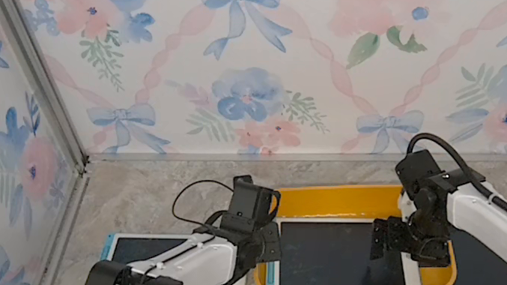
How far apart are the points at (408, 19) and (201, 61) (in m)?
0.40
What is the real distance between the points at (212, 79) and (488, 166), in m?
0.61
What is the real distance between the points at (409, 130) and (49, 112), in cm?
74.3
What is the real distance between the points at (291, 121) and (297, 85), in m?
0.09
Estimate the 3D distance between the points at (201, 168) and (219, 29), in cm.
31.1
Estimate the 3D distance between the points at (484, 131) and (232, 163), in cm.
55.5
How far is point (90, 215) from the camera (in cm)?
113.1
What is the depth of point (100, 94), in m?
1.13
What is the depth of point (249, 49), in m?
1.06
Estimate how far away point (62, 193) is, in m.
1.22
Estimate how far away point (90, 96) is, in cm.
114.0
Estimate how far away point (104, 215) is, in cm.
113.0
